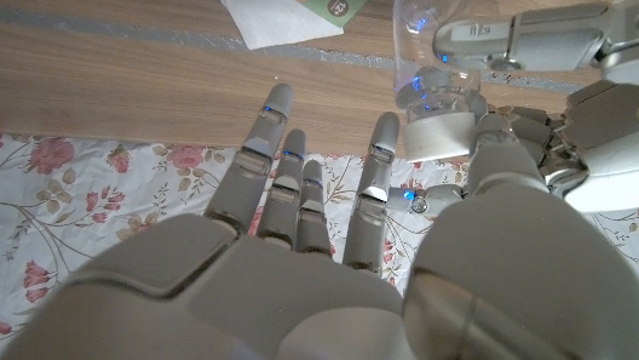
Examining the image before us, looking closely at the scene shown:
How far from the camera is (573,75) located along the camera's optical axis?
33.6 centimetres

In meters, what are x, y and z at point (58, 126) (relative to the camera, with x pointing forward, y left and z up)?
(0.469, 0.405, 0.075)

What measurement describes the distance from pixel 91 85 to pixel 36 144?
9.08 inches

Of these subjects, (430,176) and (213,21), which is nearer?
(213,21)

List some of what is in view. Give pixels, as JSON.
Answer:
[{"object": "medicine bottle", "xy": [431, 20]}, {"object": "white cap", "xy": [436, 136]}]

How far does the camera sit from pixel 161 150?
53.8 centimetres

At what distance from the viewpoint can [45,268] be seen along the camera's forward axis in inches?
18.04

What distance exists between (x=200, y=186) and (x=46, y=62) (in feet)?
0.81

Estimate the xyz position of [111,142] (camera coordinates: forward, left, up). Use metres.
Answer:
(0.522, 0.366, 0.060)

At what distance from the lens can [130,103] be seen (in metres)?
0.41

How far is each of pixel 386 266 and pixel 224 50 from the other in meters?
0.44

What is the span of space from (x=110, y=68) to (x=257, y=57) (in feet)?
0.57

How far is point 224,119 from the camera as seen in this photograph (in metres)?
0.45

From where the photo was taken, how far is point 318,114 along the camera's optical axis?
1.416 ft

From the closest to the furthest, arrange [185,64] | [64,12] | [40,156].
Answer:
[64,12], [185,64], [40,156]

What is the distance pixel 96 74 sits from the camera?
1.167 feet

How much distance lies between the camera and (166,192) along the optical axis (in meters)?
0.52
